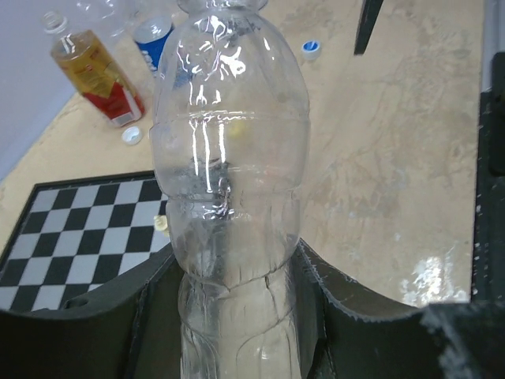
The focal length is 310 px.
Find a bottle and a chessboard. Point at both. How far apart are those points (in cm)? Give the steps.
Bottle: pixel (77, 51), depth ≈ 41.9 cm
Chessboard: pixel (84, 230), depth ≈ 40.5 cm
Difference in the image plane ≈ 24.5 cm
Depth difference = 41.9 - 40.5 = 1.4 cm
Straight-line distance = sqrt(difference in the image plane^2 + depth difference^2) = sqrt(24.5^2 + 1.4^2) = 24.5 cm
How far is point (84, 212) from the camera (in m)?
0.423
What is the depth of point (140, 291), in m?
0.080
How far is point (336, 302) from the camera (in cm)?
7.2
